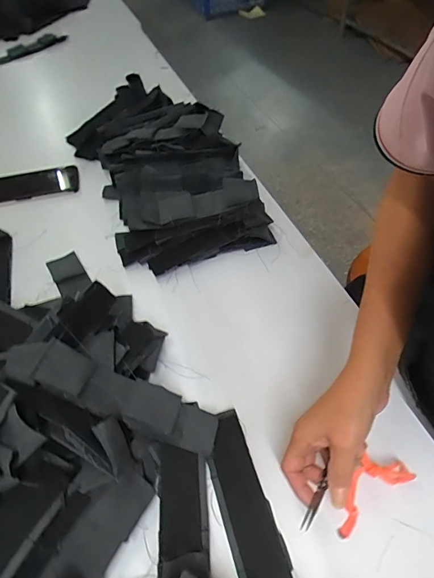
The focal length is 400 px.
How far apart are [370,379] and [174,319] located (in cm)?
28.1

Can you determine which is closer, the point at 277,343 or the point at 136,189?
the point at 277,343

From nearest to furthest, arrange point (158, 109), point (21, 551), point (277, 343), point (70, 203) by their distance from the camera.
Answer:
point (21, 551) → point (277, 343) → point (70, 203) → point (158, 109)

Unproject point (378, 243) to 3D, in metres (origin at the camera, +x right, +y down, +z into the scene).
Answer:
(0.152, -0.043, 0.375)

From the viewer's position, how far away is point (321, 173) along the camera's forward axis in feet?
6.460

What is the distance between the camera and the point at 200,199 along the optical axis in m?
0.590

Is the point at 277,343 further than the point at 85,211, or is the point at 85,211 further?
the point at 85,211

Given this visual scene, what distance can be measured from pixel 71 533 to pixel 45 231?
0.486 meters

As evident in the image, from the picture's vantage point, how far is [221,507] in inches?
15.11

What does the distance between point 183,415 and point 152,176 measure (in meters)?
0.386

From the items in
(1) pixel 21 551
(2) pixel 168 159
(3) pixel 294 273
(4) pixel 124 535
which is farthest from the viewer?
(2) pixel 168 159

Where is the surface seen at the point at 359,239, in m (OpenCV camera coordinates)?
(0.596, -0.207, 1.658)

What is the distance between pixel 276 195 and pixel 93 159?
1.167 metres

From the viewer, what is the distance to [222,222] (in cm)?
58.9

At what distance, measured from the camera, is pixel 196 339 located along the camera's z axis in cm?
52.5

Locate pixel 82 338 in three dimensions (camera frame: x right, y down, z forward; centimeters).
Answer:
(-14.7, 5.4, 43.6)

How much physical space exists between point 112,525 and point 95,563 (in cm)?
3.0

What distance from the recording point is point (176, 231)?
0.586 m

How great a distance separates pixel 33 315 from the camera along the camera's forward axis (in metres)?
0.485

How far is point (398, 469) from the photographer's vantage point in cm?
39.6

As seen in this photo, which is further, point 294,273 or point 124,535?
point 294,273

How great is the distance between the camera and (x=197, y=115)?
2.204 ft
